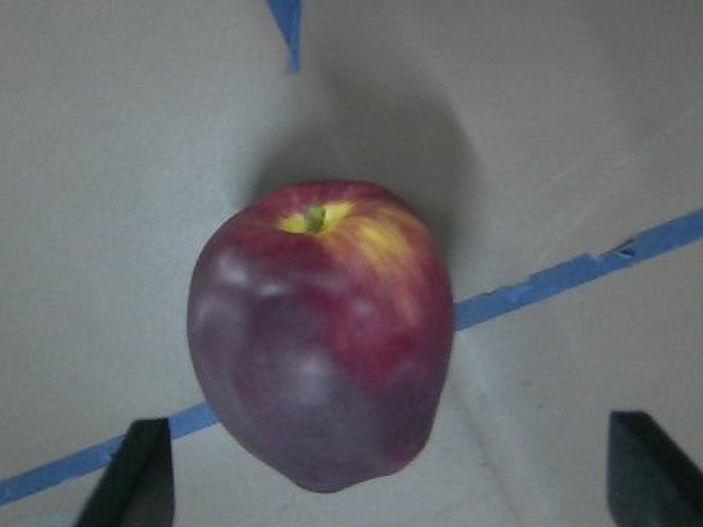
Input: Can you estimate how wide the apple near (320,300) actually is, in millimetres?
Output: 73 mm
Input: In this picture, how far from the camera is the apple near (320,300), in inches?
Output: 6.9 in
